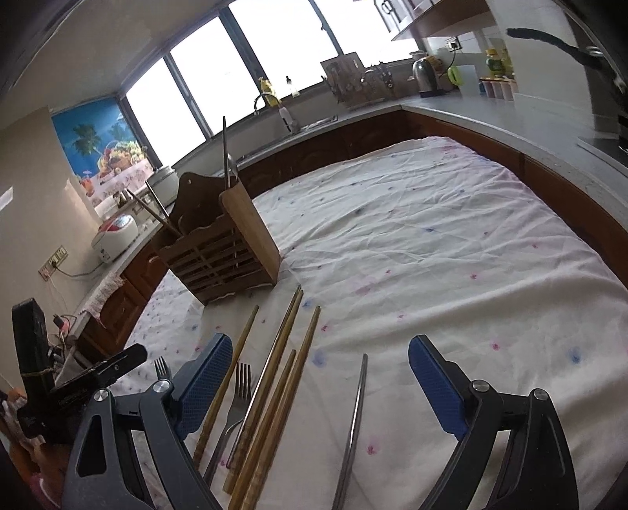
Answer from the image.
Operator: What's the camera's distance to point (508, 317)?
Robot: Approx. 0.152 m.
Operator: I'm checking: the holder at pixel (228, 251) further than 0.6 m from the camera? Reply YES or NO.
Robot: NO.
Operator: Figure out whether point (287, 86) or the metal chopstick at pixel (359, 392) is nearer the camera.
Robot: The metal chopstick at pixel (359, 392).
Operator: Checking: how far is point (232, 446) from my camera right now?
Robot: Approx. 0.164 m.
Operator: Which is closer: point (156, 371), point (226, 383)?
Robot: Point (226, 383).
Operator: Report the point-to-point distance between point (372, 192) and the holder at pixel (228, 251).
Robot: Approx. 0.264 m.
